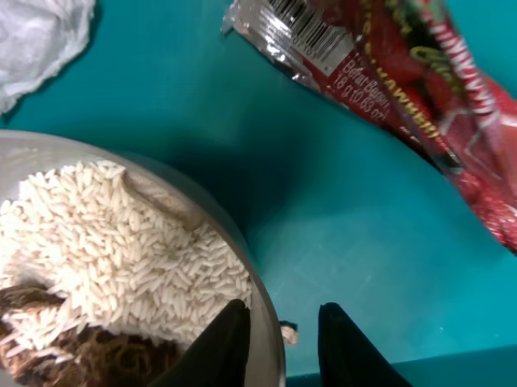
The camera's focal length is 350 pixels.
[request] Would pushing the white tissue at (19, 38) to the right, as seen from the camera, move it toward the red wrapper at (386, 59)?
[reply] Yes.
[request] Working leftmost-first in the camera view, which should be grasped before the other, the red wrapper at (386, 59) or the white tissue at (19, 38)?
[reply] The white tissue.
